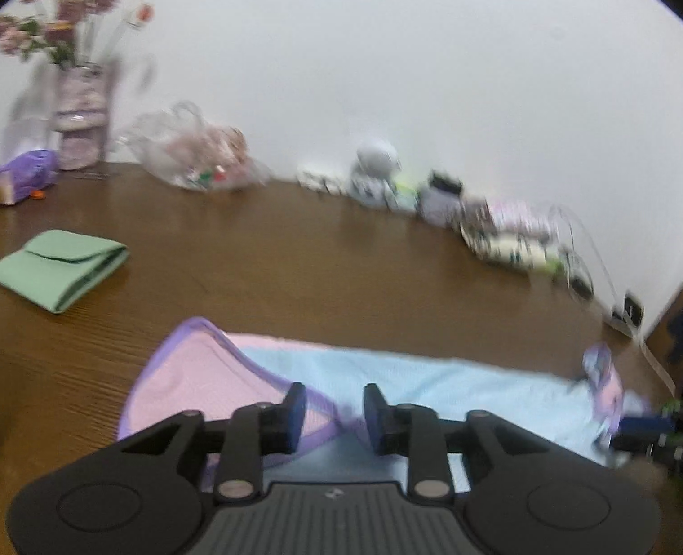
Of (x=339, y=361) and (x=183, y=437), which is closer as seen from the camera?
(x=183, y=437)

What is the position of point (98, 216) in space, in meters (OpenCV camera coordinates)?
(-0.329, -0.093, 0.364)

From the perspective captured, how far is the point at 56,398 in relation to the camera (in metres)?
0.145

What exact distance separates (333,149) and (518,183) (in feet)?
1.458

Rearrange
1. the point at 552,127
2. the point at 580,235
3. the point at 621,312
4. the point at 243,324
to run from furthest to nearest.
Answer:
the point at 580,235, the point at 552,127, the point at 621,312, the point at 243,324

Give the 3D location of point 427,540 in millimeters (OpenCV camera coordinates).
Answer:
(14, 42, 40)

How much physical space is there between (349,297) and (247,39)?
1.956ft

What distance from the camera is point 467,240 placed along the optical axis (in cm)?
58.8

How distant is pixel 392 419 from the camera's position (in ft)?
0.331

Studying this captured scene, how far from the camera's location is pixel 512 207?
523 millimetres

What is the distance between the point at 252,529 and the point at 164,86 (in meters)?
0.803

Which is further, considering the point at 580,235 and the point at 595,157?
the point at 580,235

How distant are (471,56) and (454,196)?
12.97 inches

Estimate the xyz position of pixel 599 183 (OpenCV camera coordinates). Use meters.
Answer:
(0.705, -0.280, 0.691)

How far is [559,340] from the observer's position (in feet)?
1.231

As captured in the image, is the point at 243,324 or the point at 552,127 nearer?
the point at 243,324

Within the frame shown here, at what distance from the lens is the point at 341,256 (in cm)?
41.1

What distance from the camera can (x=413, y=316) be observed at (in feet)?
1.091

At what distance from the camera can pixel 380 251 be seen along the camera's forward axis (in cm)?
45.7

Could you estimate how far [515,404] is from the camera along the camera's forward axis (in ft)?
0.793

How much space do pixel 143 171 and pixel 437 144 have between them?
617 millimetres

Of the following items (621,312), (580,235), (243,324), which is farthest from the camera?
(580,235)

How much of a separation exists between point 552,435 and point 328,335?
0.214 metres
